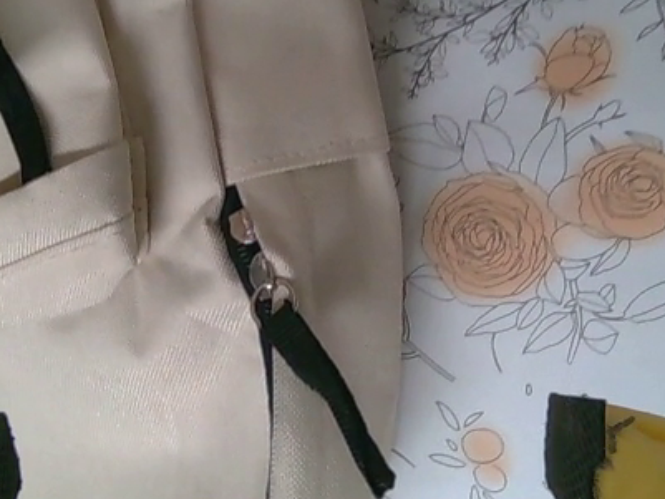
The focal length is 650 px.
the floral table near [604, 43] z-depth ... 18.2 cm
pixel [490, 388] observed depth ... 20.8 cm
pixel [5, 261] depth value ... 17.1 cm
pixel [402, 178] distance from lens ... 21.0 cm
3D distance between the floral table near [604, 43] and pixel [402, 178] ... 7.0 cm
